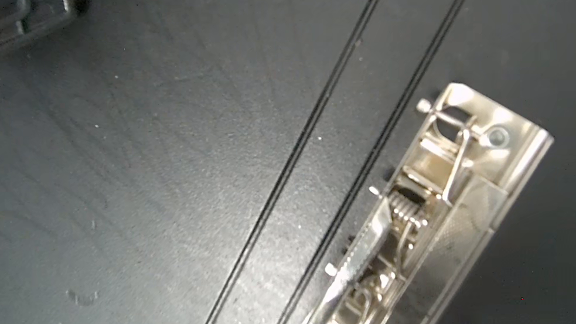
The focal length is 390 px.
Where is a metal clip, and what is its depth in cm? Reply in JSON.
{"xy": [474, 153], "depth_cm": 10.1}
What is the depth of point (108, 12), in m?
0.13
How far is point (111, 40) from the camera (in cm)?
13.3
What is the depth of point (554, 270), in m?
0.10
